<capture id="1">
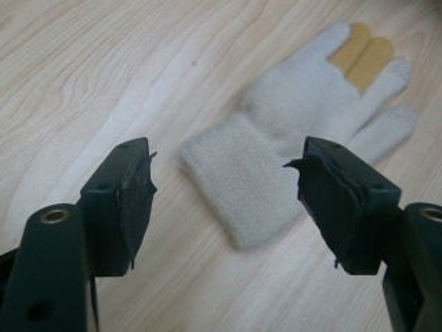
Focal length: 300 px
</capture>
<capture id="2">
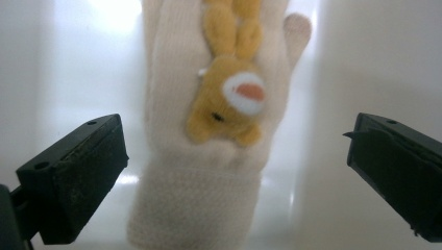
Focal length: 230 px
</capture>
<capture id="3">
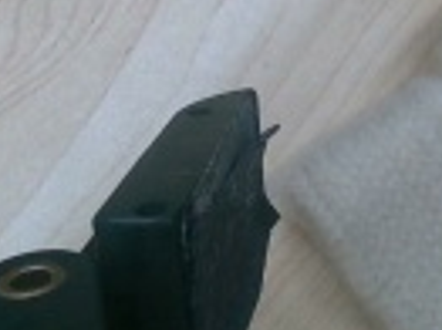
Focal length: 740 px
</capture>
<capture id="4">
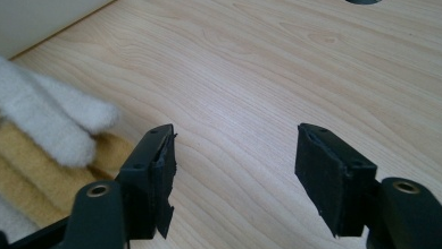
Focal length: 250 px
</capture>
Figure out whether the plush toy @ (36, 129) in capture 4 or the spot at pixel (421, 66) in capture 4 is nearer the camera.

The plush toy @ (36, 129) in capture 4

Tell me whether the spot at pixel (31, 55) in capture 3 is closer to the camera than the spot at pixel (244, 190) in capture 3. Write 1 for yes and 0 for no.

0

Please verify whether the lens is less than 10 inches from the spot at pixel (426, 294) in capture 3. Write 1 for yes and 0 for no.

1

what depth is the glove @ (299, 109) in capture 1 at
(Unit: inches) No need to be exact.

7 inches

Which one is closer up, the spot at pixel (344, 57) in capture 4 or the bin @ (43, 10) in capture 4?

The spot at pixel (344, 57) in capture 4

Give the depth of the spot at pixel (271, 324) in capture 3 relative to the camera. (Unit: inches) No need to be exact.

7 inches

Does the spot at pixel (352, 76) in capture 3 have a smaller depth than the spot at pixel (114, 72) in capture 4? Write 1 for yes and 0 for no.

1

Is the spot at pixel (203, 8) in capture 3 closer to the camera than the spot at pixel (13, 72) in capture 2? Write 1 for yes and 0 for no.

0

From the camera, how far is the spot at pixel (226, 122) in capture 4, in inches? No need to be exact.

9 inches

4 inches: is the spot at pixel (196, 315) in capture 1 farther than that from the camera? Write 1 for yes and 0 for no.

1

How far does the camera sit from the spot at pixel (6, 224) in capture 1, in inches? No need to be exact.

6 inches

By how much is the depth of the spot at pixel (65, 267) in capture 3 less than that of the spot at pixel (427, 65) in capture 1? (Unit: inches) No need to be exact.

7 inches

